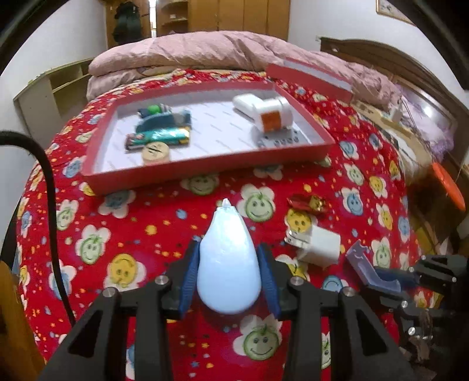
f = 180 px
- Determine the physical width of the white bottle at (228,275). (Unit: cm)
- 3.6 centimeters.
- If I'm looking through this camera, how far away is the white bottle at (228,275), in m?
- 0.102 meters.
